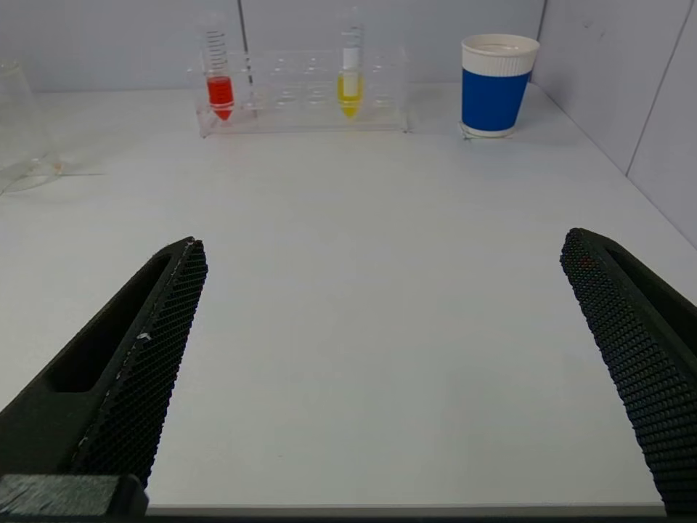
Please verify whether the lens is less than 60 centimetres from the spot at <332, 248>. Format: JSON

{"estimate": true}

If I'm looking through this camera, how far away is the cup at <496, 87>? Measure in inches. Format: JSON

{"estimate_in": 18.8}

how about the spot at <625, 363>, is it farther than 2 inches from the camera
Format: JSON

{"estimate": true}

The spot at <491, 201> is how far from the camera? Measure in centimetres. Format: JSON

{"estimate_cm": 41.4}

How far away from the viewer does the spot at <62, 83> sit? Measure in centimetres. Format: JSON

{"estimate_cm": 67.7}

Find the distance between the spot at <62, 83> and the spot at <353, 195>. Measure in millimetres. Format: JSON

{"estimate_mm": 523}

